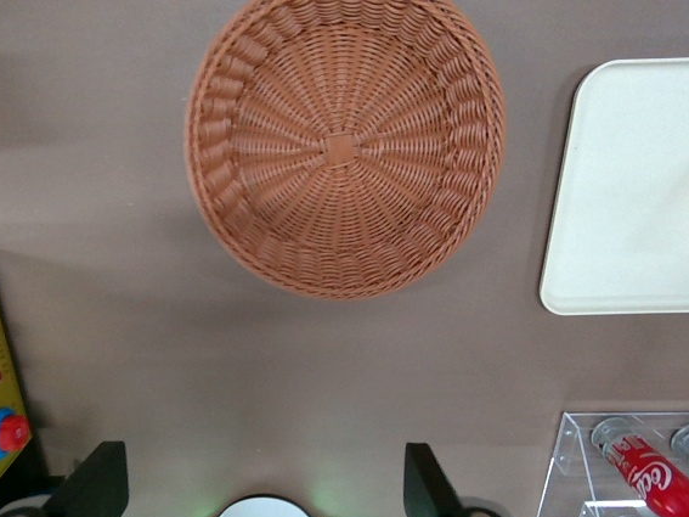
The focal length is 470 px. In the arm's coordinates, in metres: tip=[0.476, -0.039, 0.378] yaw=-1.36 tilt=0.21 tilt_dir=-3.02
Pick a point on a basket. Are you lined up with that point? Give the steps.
Basket: pixel (343, 147)
Spot straight below the gripper: (297, 223)
Gap right in the image ≈ 0.048 m
Gap up in the image ≈ 0.077 m
Image right, in the arm's axes = (cos(yaw), sin(yaw)) = (cos(-1.36), sin(-1.36)) = (0.209, -0.978)
Image up, in the arm's axes = (-sin(yaw), cos(yaw)) = (0.978, 0.209)
Move = gap right * image right + gap up * image up = 0.048 * (0.209, -0.978) + 0.077 * (0.978, 0.209) = (0.085, -0.031) m
Goal = tip + move = (0.476, -0.039) + (0.085, -0.031) = (0.561, -0.070) m
Distance to move = sqrt(0.085^2 + (-0.031)^2) = 0.090 m
Lined up (within 0.02 m)? 0.090 >= 0.02, so no
